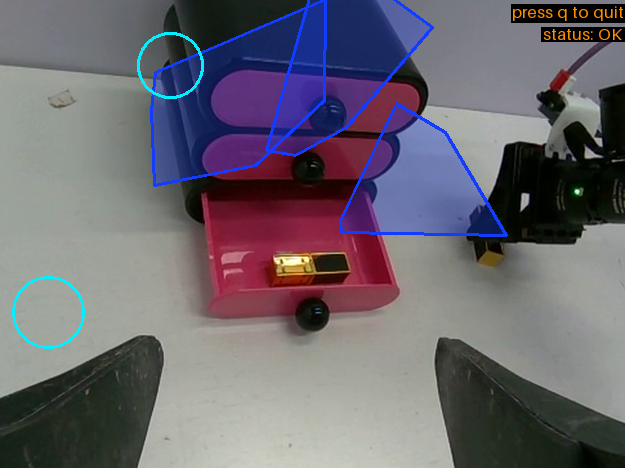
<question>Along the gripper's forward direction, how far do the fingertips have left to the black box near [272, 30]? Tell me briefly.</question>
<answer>About 31.5 centimeters, forward only.</answer>
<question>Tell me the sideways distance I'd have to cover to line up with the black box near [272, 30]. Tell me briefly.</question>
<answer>I'd say 2.8 centimeters to the left.</answer>
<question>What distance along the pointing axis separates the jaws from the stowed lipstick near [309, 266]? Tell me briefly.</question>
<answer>Estimated 23.0 centimeters.</answer>
